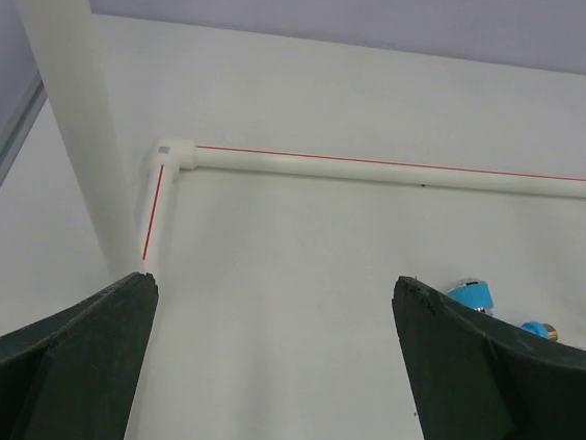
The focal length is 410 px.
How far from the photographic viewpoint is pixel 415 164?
0.519m

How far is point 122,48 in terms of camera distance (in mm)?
579

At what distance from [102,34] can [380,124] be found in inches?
16.89

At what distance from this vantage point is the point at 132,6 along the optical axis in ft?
2.091

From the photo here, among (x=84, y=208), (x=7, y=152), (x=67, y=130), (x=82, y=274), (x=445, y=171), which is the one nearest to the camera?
(x=67, y=130)

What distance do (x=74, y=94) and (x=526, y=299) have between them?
17.52 inches

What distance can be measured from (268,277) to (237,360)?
0.086 meters

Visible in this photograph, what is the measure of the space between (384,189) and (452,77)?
301 millimetres

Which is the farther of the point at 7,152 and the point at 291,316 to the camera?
the point at 7,152

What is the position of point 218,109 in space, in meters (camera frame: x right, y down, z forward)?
(-0.097, -0.143, 0.531)

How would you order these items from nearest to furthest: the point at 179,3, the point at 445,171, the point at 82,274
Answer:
the point at 82,274, the point at 445,171, the point at 179,3

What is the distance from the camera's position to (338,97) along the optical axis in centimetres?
58.9

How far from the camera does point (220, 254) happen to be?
0.401 meters

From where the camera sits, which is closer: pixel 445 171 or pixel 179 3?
pixel 445 171

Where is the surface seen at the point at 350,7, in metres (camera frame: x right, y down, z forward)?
(0.091, -0.336, 0.656)

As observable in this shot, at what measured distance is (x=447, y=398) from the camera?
0.336 ft

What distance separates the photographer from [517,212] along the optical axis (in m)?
0.504

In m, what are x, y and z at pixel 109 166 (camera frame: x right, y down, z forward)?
(-0.092, -0.027, 0.202)

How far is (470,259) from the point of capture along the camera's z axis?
1.469ft

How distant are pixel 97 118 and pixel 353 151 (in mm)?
386

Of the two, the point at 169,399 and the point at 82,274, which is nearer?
the point at 169,399

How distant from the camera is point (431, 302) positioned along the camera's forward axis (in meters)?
0.114

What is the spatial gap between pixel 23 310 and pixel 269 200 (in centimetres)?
25.5
